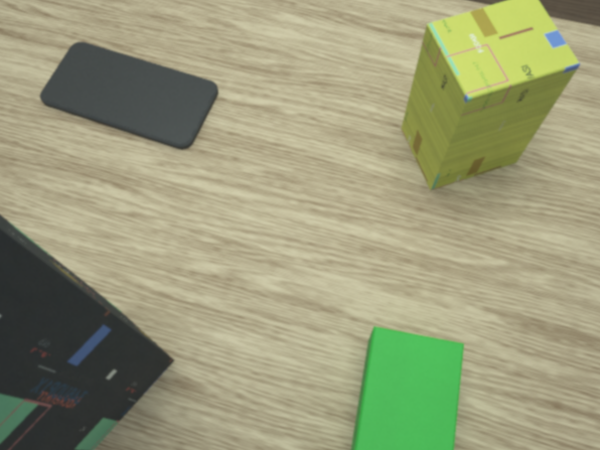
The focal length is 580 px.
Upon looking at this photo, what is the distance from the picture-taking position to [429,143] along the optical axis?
426 mm

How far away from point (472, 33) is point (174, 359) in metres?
0.296

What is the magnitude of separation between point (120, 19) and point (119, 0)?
2.3cm

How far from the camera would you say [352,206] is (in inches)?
17.84

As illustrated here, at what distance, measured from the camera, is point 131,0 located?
1.776ft

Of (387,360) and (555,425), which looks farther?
(555,425)

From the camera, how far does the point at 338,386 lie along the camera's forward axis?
0.400m

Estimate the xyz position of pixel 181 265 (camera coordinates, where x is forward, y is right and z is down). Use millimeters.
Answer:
(438, -90, 31)

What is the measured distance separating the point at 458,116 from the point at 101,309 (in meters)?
0.239

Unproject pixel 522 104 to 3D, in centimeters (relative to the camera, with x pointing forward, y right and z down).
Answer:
(37.3, 14.4, -7.8)

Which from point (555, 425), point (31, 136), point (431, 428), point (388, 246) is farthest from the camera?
point (31, 136)

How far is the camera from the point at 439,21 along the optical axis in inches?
14.37

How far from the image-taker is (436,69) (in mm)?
373

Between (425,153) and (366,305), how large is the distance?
0.407ft

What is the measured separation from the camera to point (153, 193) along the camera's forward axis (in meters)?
0.462

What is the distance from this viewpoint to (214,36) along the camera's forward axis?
0.522 metres

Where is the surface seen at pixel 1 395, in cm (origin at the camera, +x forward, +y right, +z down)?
(24.8, -12.8, 7.3)

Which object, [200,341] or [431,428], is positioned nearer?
[431,428]

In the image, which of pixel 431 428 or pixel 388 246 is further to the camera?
pixel 388 246

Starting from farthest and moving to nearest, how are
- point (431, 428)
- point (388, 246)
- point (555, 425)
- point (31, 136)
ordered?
point (31, 136) > point (388, 246) > point (555, 425) > point (431, 428)

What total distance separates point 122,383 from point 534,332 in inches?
11.12

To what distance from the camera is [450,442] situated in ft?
1.117

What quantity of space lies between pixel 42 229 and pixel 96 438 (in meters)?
0.170
